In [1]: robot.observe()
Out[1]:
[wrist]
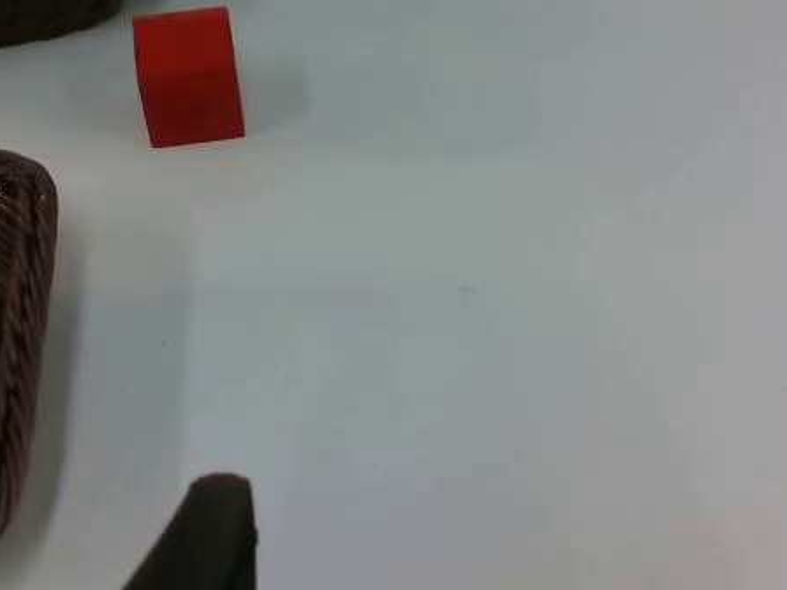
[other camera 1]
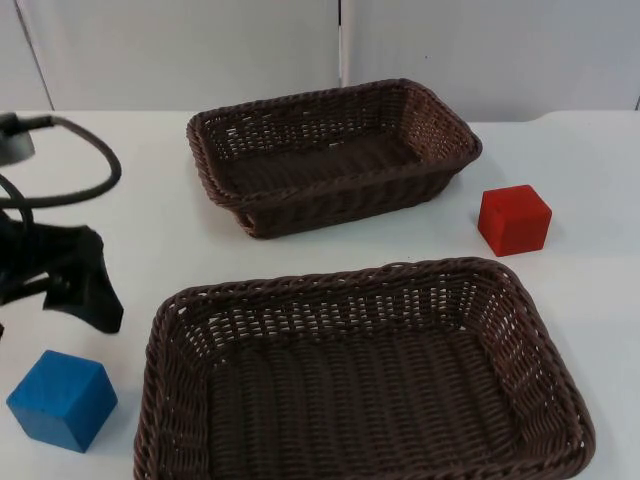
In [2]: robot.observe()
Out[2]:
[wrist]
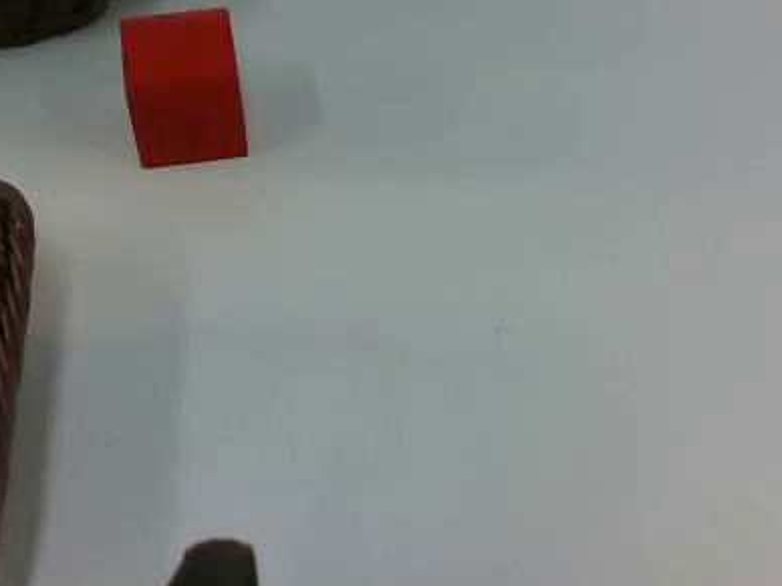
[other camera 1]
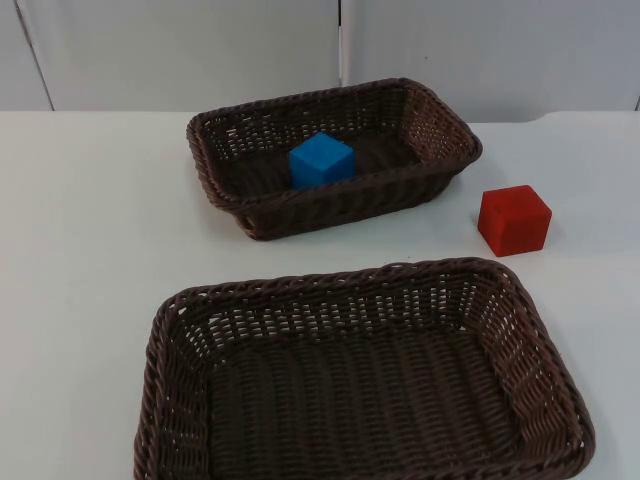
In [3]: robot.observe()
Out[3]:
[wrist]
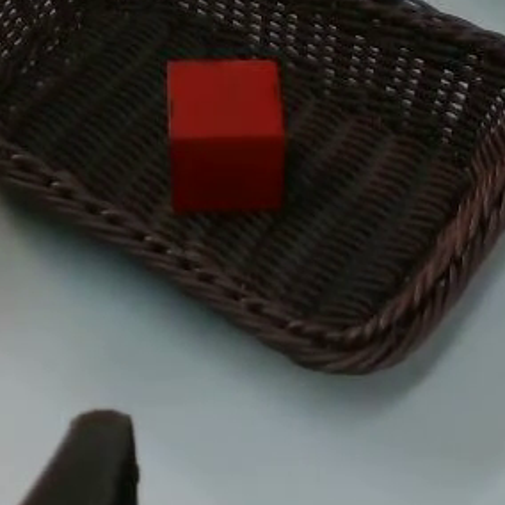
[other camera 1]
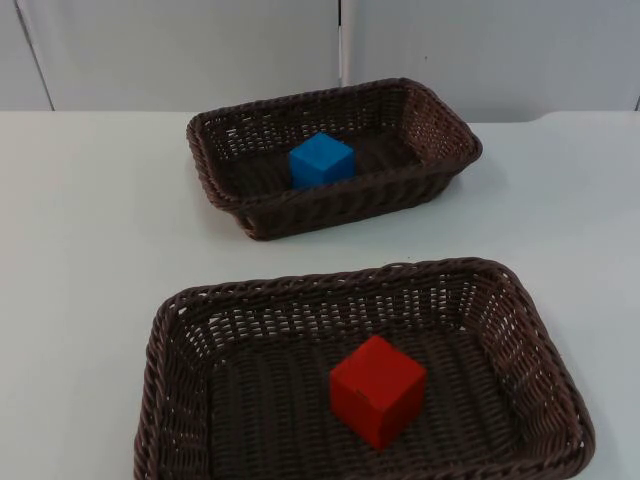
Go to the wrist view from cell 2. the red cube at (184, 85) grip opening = 5.0 cm.
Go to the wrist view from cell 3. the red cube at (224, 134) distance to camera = 46.1 cm.
